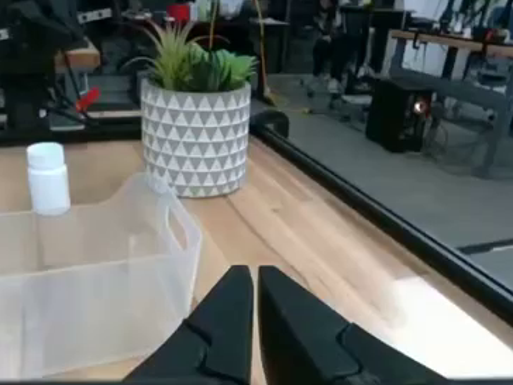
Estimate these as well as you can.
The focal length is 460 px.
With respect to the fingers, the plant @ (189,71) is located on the left.
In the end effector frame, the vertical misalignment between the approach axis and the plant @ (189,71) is 1 in up.
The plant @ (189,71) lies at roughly 20 in from the camera.
